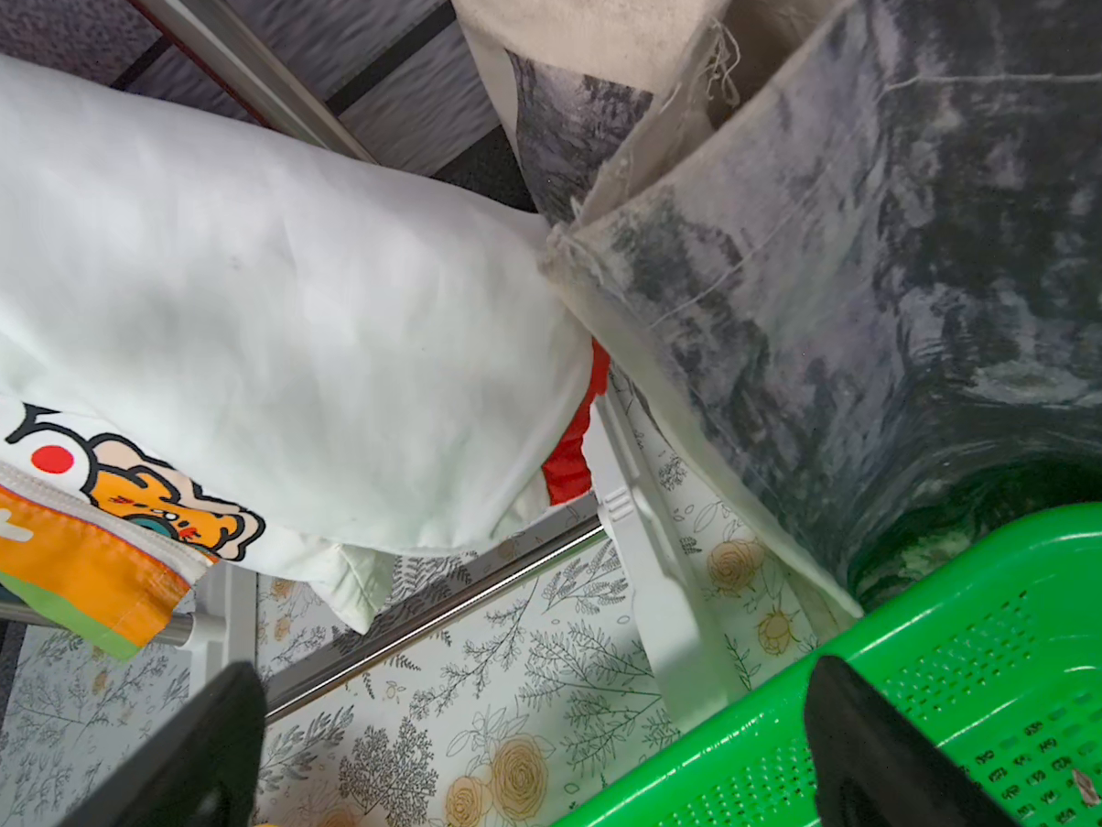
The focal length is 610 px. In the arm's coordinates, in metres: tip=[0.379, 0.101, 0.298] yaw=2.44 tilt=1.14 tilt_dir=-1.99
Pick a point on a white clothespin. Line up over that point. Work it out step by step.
White clothespin: pixel (678, 633)
Spot straight below the gripper: (830, 763)
Gap right in the image ≈ -0.054 m
Gap up in the image ≈ 0.054 m
Image right, in the arm's axes = (cos(yaw), sin(yaw)) = (cos(2.44), sin(2.44)) = (-0.764, 0.645)
Image up, in the arm's axes = (-sin(yaw), cos(yaw)) = (-0.645, -0.764)
Move = gap right × image right + gap up × image up = -0.054 × (-0.764, 0.645) + 0.054 × (-0.645, -0.764) = (0.006, -0.076) m
Goal = tip + move = (0.379, 0.101) + (0.006, -0.076) = (0.385, 0.025) m
Distance to move = √(0.006² + (-0.076)²) = 0.076 m
Already lined up (within 0.02 m)? 0.076 ≥ 0.02, so no
